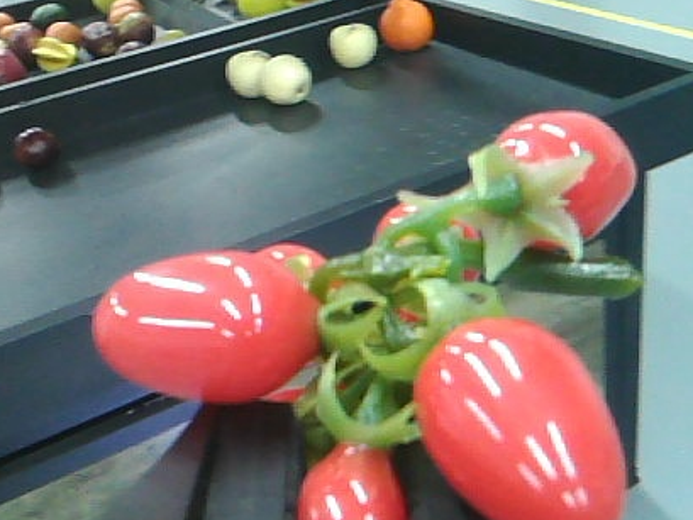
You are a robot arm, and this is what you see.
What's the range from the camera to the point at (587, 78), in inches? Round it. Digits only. 49
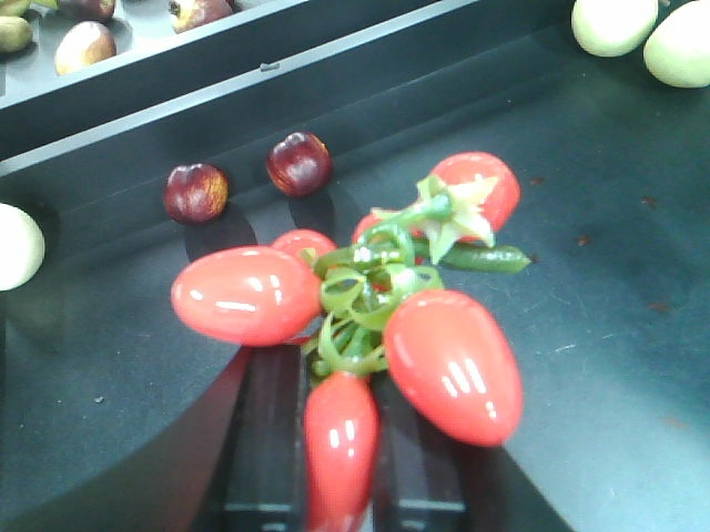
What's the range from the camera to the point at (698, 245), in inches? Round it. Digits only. 18
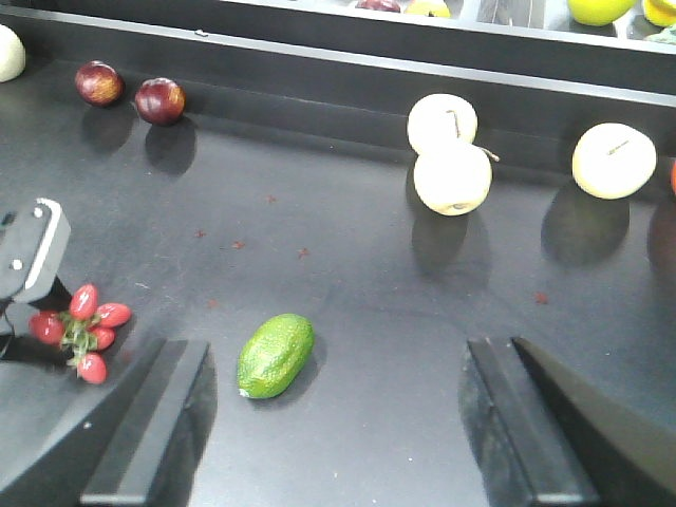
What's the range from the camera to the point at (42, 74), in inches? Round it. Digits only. 32
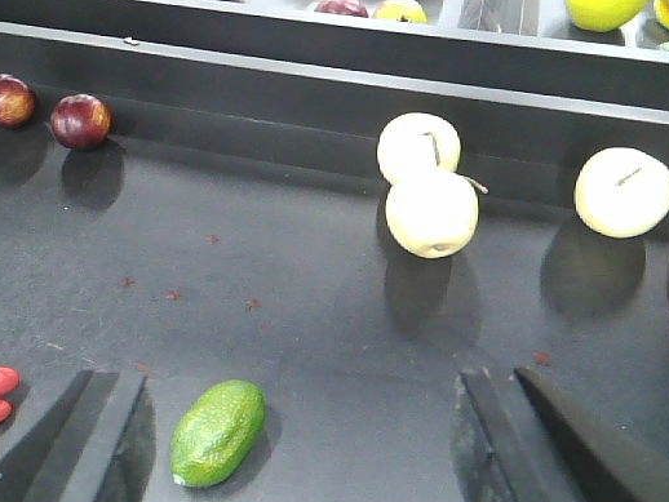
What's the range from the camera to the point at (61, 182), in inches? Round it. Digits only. 27
